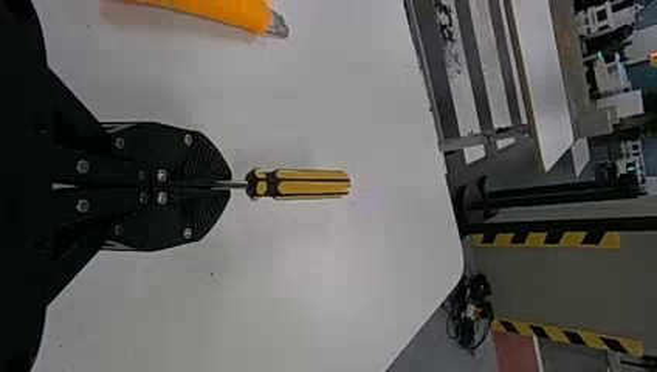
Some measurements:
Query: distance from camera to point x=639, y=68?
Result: 989.6 cm
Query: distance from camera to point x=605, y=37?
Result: 766.9 cm
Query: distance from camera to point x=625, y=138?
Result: 1087.9 cm
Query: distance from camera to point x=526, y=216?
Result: 226.3 cm
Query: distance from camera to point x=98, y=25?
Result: 20.6 cm
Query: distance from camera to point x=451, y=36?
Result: 250.1 cm
